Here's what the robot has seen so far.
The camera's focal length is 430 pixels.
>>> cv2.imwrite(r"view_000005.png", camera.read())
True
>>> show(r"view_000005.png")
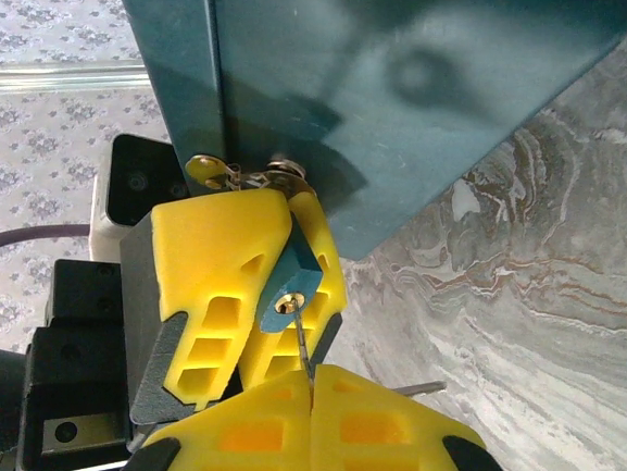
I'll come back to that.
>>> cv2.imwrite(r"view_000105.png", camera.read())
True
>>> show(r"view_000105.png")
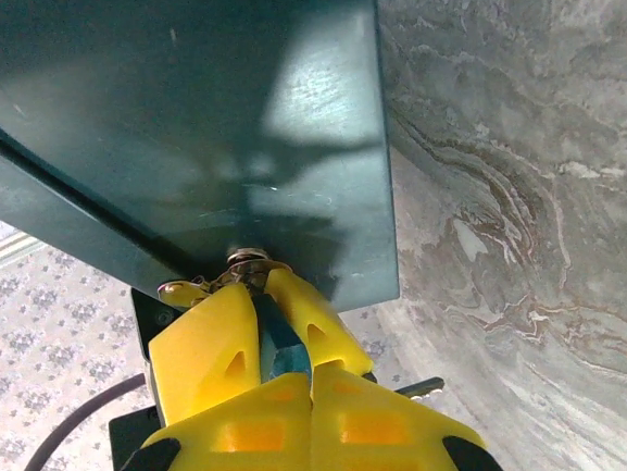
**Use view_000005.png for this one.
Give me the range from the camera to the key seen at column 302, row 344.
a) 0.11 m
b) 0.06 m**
a

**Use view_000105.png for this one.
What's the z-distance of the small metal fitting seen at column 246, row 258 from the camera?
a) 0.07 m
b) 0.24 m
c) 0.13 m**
c

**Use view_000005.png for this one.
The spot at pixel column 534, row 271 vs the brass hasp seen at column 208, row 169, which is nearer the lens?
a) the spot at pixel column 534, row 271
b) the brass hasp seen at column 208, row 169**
b

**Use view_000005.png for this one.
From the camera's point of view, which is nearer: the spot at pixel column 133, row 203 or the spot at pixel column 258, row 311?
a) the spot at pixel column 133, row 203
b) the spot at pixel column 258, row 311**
b

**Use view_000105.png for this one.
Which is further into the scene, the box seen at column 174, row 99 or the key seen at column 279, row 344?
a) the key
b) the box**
a

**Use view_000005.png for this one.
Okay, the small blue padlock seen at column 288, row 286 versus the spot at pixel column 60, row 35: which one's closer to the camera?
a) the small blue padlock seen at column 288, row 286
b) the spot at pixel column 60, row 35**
a

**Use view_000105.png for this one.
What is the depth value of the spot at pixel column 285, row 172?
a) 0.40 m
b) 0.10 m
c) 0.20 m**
b

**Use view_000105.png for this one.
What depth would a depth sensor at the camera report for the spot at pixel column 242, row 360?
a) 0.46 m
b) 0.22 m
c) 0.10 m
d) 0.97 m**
c

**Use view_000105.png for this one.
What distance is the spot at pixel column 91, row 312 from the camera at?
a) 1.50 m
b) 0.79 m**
b

